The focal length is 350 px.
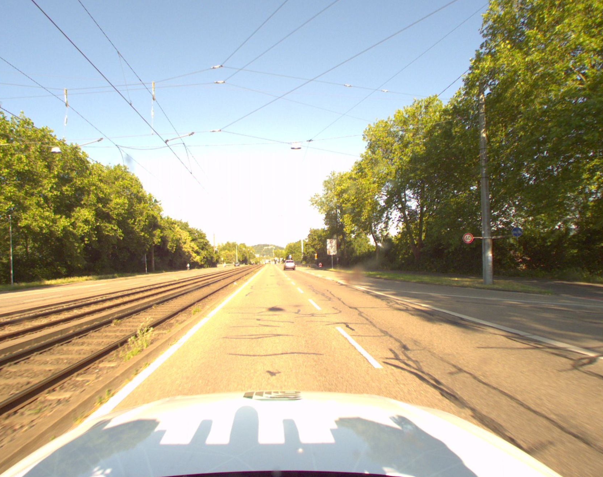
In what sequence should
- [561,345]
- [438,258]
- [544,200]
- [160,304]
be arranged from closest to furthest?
[561,345] < [160,304] < [544,200] < [438,258]

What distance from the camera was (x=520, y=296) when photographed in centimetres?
1532

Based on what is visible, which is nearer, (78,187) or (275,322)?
(275,322)

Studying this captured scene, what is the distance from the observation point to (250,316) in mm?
9626

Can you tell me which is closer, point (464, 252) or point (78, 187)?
point (464, 252)

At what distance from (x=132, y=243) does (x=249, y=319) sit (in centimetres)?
5205

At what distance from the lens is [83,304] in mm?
13111

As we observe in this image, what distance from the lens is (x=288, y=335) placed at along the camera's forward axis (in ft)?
23.3

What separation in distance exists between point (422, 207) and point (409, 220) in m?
2.71

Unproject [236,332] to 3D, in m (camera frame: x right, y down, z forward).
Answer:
(-1.46, 2.03, 7.48)

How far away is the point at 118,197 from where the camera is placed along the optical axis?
47275 mm

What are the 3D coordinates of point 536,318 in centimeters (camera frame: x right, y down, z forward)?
(571, 197, 912)

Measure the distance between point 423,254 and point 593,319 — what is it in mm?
32450

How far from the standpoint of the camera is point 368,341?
21.6ft

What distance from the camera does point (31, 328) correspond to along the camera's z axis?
889cm

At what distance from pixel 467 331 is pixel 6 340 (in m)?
10.1

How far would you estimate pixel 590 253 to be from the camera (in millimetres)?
25199

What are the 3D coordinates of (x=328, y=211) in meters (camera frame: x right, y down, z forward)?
(4.28, -4.45, 61.35)

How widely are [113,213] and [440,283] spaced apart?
41.9 meters

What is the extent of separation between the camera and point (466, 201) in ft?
90.9

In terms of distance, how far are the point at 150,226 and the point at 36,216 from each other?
123ft

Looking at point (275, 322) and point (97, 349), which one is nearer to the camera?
point (97, 349)

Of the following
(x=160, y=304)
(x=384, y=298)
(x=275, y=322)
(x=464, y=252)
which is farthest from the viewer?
(x=464, y=252)
